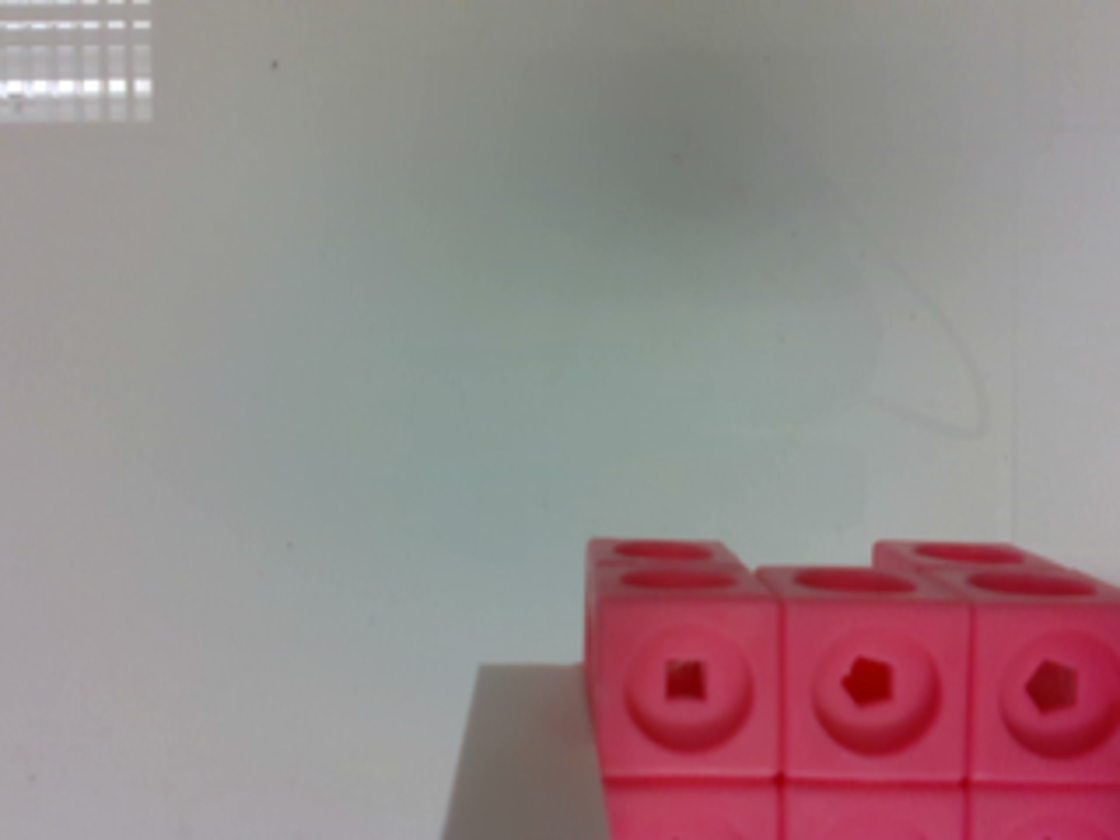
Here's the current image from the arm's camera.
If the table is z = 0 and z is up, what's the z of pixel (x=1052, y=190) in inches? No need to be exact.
0 inches
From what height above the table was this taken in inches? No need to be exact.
10 inches
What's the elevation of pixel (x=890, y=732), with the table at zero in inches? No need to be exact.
6 inches
